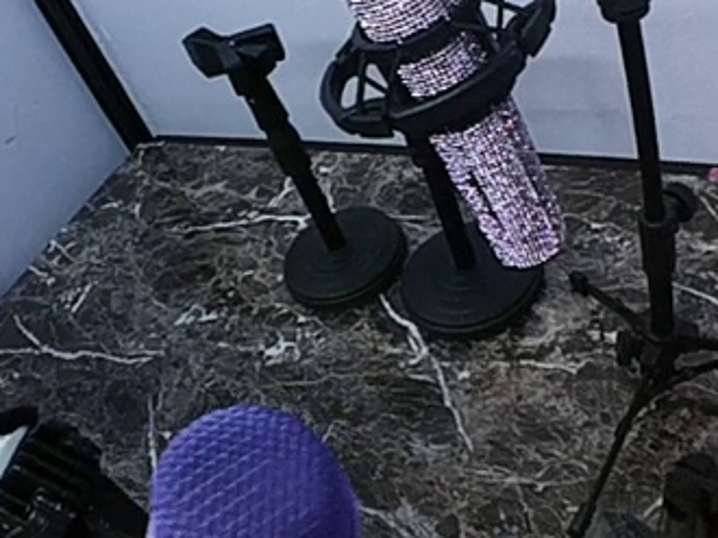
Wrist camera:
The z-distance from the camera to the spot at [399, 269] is 61.6 centimetres.
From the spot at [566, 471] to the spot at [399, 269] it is 23.4 centimetres.
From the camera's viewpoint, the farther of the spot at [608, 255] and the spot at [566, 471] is the spot at [608, 255].
